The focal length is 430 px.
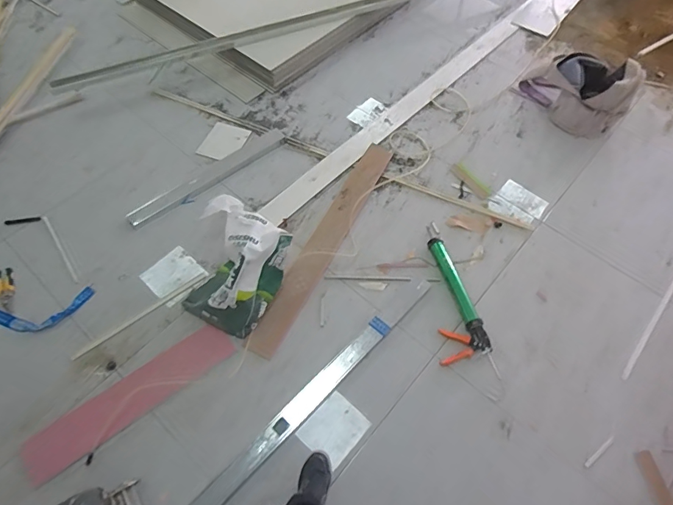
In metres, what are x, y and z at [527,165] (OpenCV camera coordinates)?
(0.843, -0.385, 1.910)

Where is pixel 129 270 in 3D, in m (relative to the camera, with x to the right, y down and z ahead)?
(-0.748, 0.065, 1.555)

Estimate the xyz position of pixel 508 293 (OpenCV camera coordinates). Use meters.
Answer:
(0.633, 0.149, 1.589)

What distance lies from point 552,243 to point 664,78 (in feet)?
3.506

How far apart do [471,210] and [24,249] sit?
166.2 centimetres

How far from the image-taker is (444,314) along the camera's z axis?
153.1 cm

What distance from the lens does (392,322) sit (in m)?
1.508

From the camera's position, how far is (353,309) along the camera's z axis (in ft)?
5.012

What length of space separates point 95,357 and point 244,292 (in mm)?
502

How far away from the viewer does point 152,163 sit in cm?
181.2

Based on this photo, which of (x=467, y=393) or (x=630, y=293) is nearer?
(x=467, y=393)

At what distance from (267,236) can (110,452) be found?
2.522 feet

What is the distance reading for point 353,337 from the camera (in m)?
1.454

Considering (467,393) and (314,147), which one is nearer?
(467,393)

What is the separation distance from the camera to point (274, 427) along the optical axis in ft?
4.207

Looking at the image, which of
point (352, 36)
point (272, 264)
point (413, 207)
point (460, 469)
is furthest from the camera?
point (352, 36)

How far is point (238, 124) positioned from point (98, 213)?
70.7cm

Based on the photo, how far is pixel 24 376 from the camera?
4.382 ft

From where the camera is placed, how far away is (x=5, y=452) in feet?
3.763

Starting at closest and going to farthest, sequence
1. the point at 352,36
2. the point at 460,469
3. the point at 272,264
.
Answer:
the point at 460,469 < the point at 272,264 < the point at 352,36

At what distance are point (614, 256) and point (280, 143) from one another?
1.406 meters

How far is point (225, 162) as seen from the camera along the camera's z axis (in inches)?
72.89

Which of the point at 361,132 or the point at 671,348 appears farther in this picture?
the point at 361,132
